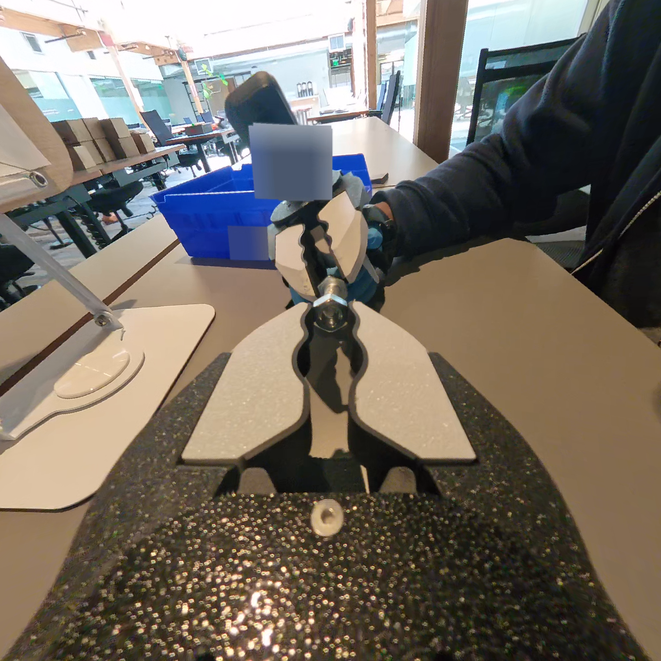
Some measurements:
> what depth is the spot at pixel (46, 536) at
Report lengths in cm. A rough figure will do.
17 cm
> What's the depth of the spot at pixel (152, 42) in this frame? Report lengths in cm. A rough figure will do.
489 cm
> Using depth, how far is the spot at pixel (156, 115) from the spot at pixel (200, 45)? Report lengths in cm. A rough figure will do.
260 cm
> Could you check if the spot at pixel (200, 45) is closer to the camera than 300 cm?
No
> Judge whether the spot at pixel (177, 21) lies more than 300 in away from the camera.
No
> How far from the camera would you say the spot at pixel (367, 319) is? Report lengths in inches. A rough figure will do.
4 in
